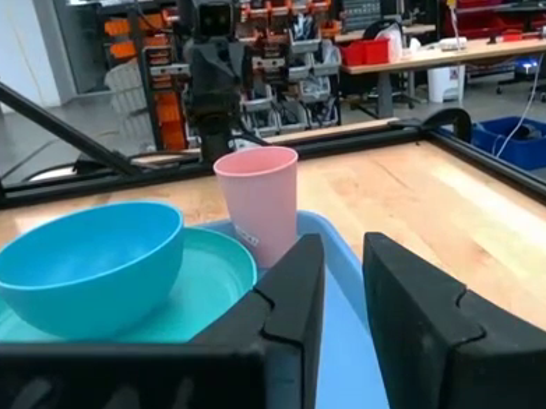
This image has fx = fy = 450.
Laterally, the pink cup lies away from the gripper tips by 0.056 m to the left.
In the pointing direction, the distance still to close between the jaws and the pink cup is 0.294 m.
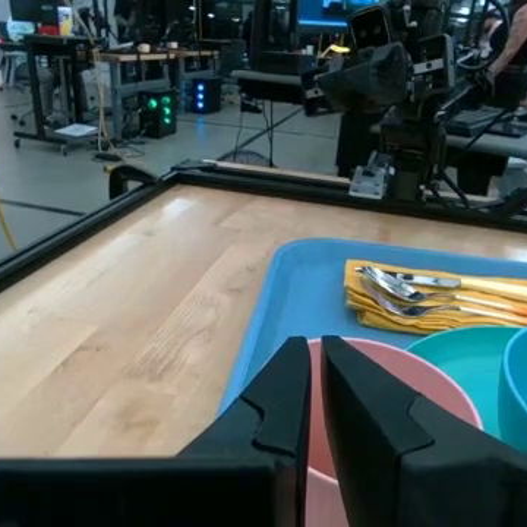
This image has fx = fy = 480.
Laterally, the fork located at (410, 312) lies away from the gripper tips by 0.119 m to the right.
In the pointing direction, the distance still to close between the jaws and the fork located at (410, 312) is 0.293 m.
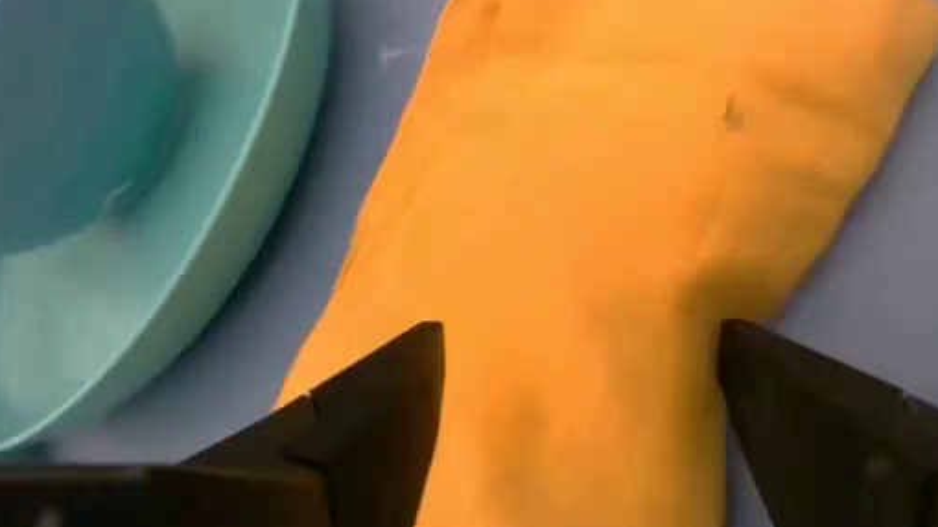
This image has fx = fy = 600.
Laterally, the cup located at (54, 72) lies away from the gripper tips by 0.165 m to the left.
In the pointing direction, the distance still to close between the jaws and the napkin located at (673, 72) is 0.044 m.
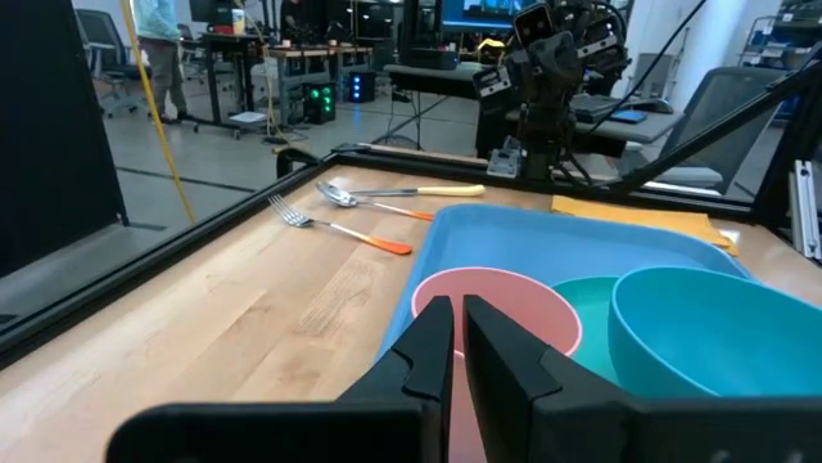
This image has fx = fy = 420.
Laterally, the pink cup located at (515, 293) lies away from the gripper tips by 0.043 m to the right.
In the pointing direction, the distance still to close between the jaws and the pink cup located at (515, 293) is 0.101 m.
